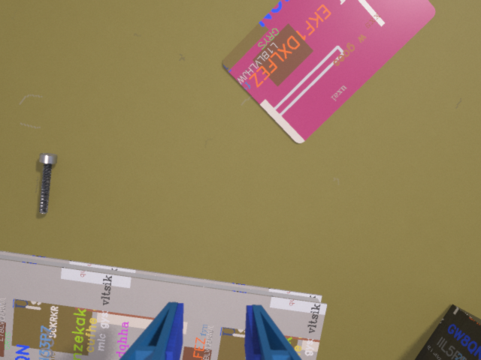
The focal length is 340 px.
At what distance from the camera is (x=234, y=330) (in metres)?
0.167

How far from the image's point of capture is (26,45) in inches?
5.98

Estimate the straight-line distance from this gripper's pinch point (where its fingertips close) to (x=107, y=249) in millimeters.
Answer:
81

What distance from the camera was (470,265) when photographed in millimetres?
179

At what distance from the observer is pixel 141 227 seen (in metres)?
0.167

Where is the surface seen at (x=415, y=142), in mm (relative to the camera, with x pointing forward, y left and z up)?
(168, -84, 18)

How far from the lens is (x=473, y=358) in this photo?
0.156 m

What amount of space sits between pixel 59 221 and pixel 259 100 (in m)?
0.114

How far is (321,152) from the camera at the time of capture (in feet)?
0.546

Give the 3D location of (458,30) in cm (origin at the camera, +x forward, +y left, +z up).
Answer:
(16.2, -10.0, 6.9)

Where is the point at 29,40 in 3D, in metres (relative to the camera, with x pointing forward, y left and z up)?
(0.152, 0.097, 0.064)

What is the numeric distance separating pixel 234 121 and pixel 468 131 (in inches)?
4.41

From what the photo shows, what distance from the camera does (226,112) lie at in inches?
6.35

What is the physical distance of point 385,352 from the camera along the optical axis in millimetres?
183

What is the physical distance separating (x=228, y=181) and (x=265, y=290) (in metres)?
0.059

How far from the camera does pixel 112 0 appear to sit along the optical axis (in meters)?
0.151

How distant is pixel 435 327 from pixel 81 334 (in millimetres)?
180

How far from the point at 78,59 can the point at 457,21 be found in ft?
0.575

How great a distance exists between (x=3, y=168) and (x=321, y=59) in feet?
0.526
